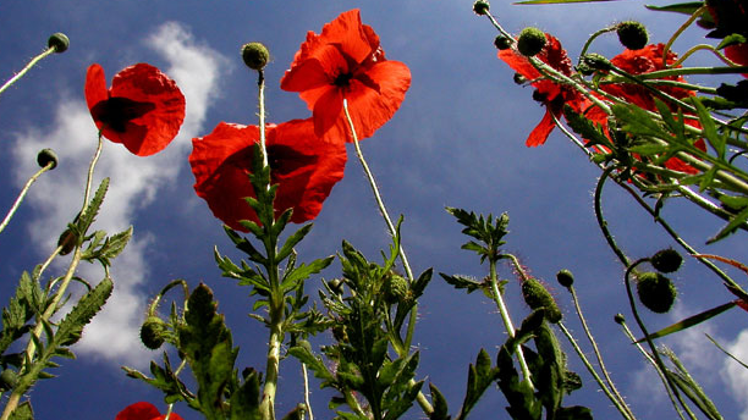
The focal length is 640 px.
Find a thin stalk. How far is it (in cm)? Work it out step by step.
Pixel: (375, 188)
Opposite edges: (344, 98), (412, 278)
Apparent span = sqrt((412 - 344)**2 + (278 - 98)**2) = 192 px
Physical span ~ 8.7 cm
Distance = focal length * physical span / apparent span = 640 * 8.7 / 192 = 29.0 cm
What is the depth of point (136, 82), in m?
0.430
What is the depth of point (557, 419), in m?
0.178
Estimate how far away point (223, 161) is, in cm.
32.7
